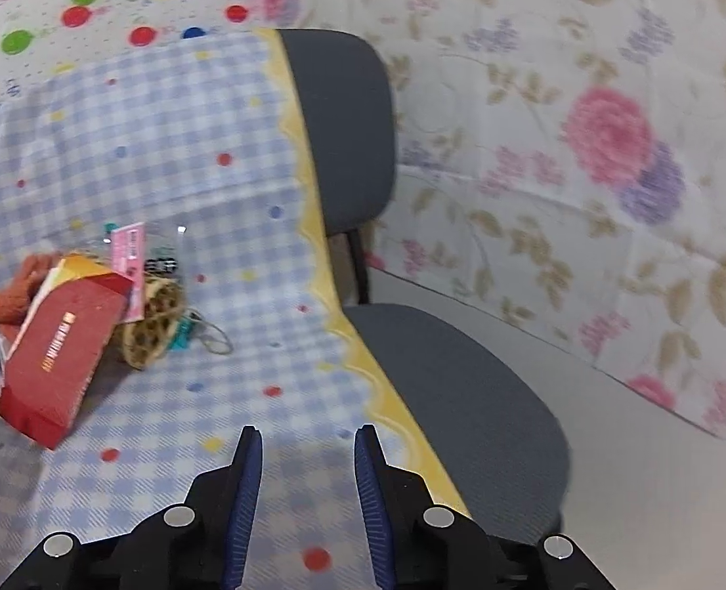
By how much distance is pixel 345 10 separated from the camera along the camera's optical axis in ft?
1.77

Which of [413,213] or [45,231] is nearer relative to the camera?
[45,231]

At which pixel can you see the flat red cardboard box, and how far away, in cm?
[62, 356], 25.5 cm

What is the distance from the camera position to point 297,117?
1.413 feet

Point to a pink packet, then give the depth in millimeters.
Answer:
(129, 252), 319 millimeters

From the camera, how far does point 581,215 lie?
41.6cm

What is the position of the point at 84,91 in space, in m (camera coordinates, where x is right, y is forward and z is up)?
(-0.304, 0.340, 0.248)

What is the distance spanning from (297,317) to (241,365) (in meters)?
0.10

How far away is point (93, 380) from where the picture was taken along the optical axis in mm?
324

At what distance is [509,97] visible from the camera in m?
0.43

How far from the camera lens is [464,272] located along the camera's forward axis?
571 mm

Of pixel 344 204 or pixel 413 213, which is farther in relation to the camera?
pixel 413 213

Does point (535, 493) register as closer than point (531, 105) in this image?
Yes

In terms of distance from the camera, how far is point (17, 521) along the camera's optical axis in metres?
0.17

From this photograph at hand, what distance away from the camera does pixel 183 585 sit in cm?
5.4

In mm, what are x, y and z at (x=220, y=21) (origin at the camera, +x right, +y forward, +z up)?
(-240, 598, 522)

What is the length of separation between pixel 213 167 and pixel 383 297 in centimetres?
39.2

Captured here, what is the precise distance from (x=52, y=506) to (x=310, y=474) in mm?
187

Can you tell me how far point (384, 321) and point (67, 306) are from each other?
0.32 m

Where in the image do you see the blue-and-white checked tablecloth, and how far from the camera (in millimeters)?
(197, 418), 297 millimeters
